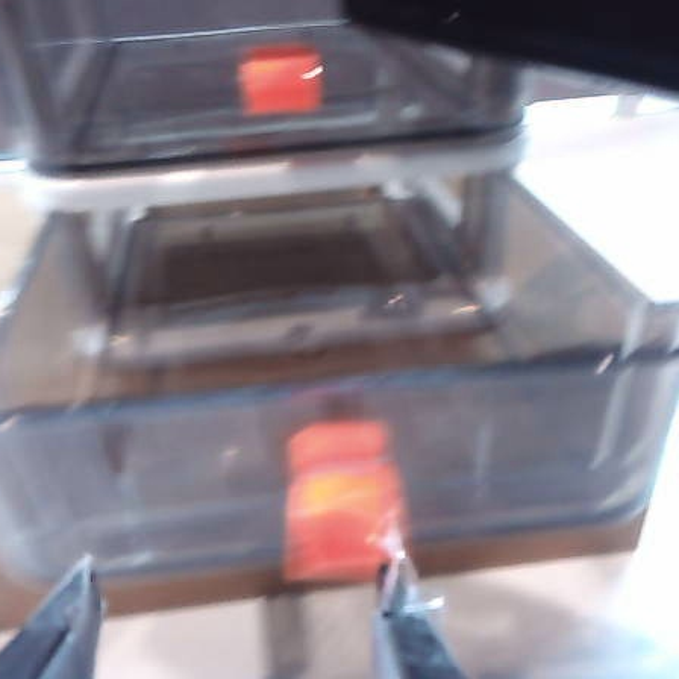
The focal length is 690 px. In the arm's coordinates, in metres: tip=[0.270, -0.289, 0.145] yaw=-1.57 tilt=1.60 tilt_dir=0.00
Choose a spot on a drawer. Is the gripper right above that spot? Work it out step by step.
Drawer: at (259, 147)
Going straight down, the gripper lands: below the picture
Gap right in the picture ≈ -0.001 m
Gap up in the picture ≈ 0.106 m
Picture right, in the arm's axes = (cos(yaw), sin(yaw)) = (cos(-1.57), sin(-1.57)) = (0.001, -1.000)
Picture up, in the arm's axes = (-sin(yaw), cos(yaw)) = (1.000, 0.001)
Move = gap right × picture right + gap up × picture up = -0.001 × (0.001, -1.000) + 0.106 × (1.000, 0.001) = (0.106, 0.001) m
Target = tip + move = (0.270, -0.289) + (0.106, 0.001) = (0.376, -0.288) m
Distance to move = √(0.106² + 0.001²) = 0.106 m
Lined up (within 0.02 m)? 0.106 ≥ 0.02, so no
